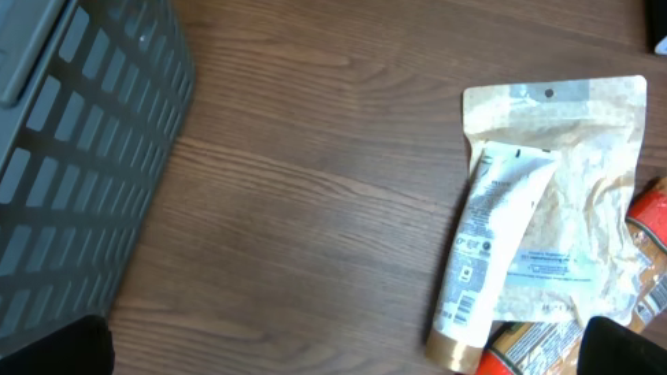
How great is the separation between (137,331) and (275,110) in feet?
0.826

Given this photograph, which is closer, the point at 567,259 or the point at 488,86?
the point at 567,259

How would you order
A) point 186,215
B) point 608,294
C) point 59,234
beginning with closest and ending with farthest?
1. point 59,234
2. point 608,294
3. point 186,215

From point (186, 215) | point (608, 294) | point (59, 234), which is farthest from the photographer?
point (186, 215)

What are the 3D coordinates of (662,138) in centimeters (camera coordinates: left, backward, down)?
(-34.3, -45.4, -5.1)

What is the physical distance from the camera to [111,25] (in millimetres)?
242

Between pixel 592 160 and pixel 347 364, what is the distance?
11.50 inches

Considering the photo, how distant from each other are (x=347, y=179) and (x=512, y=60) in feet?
0.712

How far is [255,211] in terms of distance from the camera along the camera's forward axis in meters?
0.438

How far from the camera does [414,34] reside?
46.6cm

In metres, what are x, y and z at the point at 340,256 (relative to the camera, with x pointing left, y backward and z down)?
(-0.007, -0.434, 0.067)

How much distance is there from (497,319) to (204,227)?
11.27 inches

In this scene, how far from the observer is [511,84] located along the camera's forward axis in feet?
1.443

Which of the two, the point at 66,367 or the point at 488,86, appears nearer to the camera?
the point at 66,367

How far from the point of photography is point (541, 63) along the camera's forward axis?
1.521 feet

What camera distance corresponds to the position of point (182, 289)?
42.8 cm

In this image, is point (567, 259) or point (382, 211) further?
point (382, 211)

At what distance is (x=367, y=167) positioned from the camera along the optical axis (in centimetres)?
44.6

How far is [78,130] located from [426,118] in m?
0.317

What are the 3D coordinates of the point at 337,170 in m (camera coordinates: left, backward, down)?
(-0.004, -0.445, -0.017)

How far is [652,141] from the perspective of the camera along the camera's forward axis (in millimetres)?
454

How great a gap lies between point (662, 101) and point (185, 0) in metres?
0.514

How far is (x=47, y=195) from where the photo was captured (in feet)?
0.772
